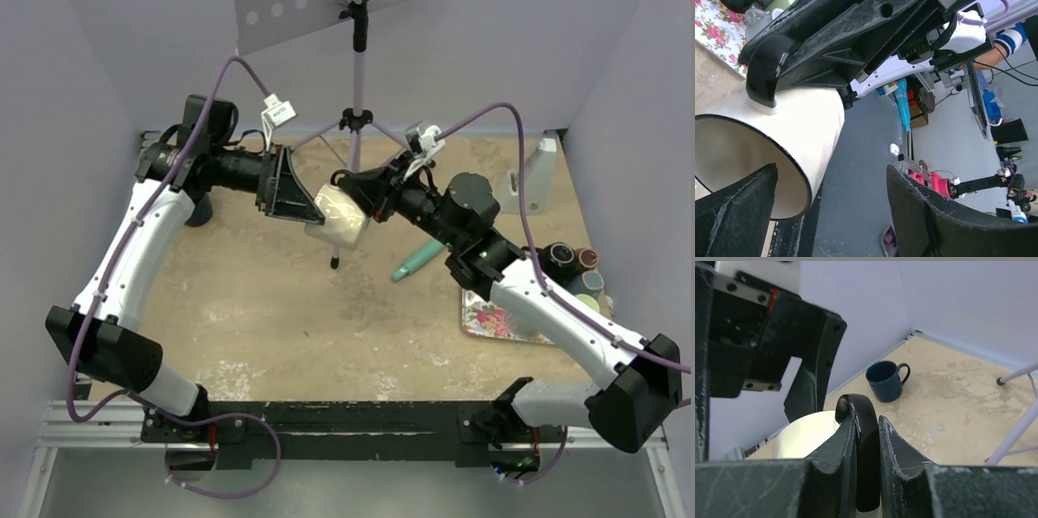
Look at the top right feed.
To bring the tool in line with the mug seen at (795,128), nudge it left.
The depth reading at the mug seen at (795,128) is 5 inches.
